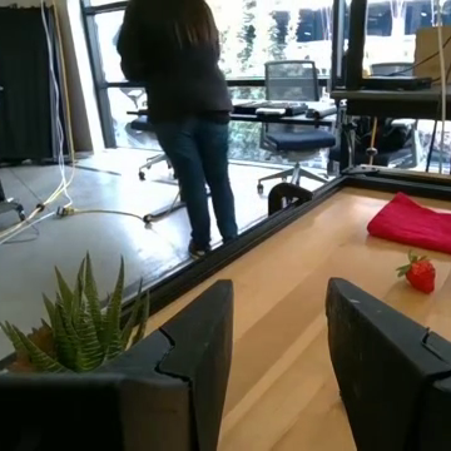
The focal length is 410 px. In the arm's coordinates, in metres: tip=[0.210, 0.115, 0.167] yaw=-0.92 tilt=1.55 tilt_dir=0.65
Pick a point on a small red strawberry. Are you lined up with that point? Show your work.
Small red strawberry: pixel (419, 271)
Going straight down, the gripper lands: below the picture
Offset right in the picture ≈ 0.180 m
Offset up in the picture ≈ 0.312 m
Picture right, in the arm's axes = (cos(yaw), sin(yaw)) = (cos(-0.92), sin(-0.92)) = (0.606, -0.796)
Picture up, in the arm's axes = (-sin(yaw), cos(yaw)) = (0.796, 0.606)
Move = offset right × picture right + offset up × picture up = 0.180 × (0.606, -0.796) + 0.312 × (0.796, 0.606) = (0.357, 0.046) m
Goal = tip + move = (0.210, 0.115) + (0.357, 0.046) = (0.567, 0.161) m
Distance to move = √(0.357² + 0.046²) = 0.360 m
Lined up (within 0.02 m)? 0.360 ≥ 0.02, so no
